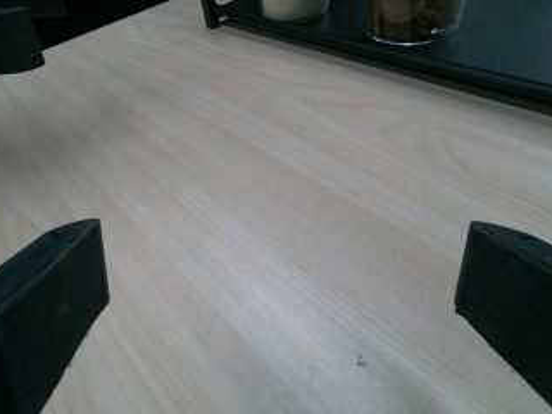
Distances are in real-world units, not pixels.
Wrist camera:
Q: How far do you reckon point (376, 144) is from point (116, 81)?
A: 213 millimeters
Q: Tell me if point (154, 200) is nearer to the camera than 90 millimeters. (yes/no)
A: no
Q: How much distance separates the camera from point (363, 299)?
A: 144 millimeters
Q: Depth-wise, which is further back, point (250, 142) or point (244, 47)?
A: point (244, 47)
